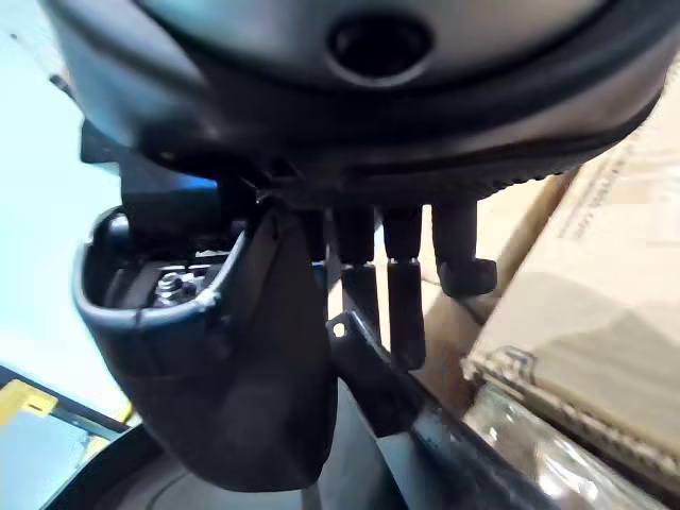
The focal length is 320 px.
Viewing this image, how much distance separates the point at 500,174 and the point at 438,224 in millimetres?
64

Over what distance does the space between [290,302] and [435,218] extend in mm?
76

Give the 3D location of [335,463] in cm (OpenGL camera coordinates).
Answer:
(-0.4, -7.3, -11.6)

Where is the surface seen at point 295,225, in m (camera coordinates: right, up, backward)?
(-0.012, 0.008, -0.073)

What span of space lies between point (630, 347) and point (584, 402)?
29 millimetres

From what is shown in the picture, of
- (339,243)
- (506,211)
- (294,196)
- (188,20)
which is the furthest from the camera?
(506,211)

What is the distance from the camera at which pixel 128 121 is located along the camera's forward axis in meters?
0.049

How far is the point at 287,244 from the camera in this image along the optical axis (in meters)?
0.069

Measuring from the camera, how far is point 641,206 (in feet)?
0.527

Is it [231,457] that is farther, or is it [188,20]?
[231,457]

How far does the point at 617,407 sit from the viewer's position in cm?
12.2

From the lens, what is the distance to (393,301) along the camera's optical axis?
13.5cm

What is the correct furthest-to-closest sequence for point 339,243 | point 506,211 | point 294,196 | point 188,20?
1. point 506,211
2. point 339,243
3. point 294,196
4. point 188,20

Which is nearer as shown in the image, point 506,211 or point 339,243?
point 339,243

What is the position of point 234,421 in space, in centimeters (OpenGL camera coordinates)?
(-2.2, -3.1, -6.3)

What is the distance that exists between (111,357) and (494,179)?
7.3cm

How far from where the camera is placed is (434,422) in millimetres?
70

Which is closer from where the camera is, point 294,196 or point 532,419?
point 294,196

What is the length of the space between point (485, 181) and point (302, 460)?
0.077 meters

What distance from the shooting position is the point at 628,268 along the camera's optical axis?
0.149m

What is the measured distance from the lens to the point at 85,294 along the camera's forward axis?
0.049 meters

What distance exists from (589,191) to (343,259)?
0.511ft

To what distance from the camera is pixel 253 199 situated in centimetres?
6.3
